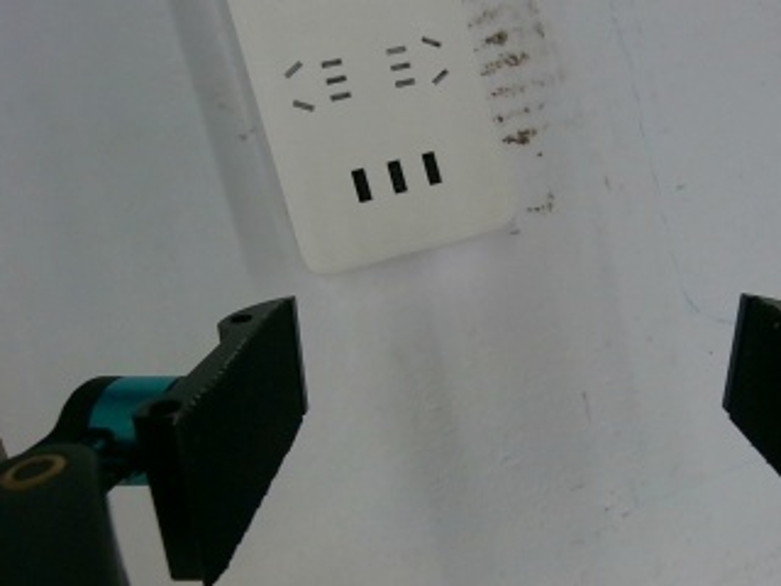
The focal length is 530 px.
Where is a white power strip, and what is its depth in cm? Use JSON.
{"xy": [362, 69], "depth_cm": 19.9}
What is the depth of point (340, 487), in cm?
22.8
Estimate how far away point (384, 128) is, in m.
0.20
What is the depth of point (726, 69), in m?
0.26
